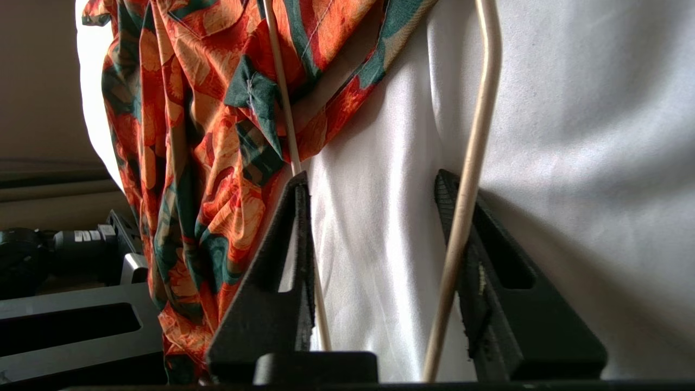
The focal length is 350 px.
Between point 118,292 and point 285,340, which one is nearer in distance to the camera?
point 285,340

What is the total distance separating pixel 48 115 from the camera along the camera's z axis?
122.7 cm

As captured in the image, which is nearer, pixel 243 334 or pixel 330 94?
pixel 243 334

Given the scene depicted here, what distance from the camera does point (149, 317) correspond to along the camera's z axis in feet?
1.392

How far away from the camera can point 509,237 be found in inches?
3.57

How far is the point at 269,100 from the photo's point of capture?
17.0 cm

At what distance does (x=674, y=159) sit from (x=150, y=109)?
37.9cm

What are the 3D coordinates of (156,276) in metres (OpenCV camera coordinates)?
(-0.216, 0.089, 0.391)

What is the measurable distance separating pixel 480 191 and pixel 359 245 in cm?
6.2

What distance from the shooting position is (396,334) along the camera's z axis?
0.474 ft

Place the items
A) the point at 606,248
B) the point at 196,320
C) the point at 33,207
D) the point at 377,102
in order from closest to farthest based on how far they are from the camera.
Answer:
the point at 606,248
the point at 377,102
the point at 196,320
the point at 33,207

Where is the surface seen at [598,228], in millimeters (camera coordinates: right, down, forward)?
(66, 8, 91)

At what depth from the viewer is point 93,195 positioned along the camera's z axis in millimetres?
1313

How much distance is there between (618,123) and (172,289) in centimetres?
35.3

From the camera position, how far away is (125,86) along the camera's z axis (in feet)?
1.436

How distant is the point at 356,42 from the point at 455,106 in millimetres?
56

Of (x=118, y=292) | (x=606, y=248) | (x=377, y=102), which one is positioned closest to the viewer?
(x=606, y=248)

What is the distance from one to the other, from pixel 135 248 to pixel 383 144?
1.932 ft

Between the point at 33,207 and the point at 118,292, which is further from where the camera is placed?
the point at 33,207

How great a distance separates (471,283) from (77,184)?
5.219 ft

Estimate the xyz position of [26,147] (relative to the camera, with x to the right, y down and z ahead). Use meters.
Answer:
(-1.117, -0.171, 1.205)

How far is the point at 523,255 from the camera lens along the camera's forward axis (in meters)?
0.086

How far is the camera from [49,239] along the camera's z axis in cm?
62.0
